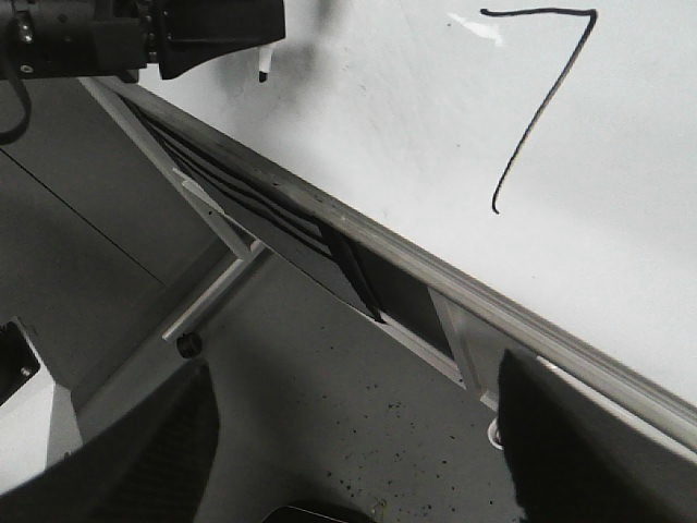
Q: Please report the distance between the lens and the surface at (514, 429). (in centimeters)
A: roughly 10.0 centimeters
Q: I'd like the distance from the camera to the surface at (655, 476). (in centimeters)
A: roughly 6.8 centimeters
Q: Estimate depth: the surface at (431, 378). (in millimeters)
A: roughly 1193 millimeters
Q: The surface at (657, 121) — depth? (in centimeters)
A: roughly 23.2 centimeters
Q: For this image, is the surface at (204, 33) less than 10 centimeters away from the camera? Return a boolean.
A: false
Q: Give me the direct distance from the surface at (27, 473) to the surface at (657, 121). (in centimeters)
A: roughly 55.5 centimeters
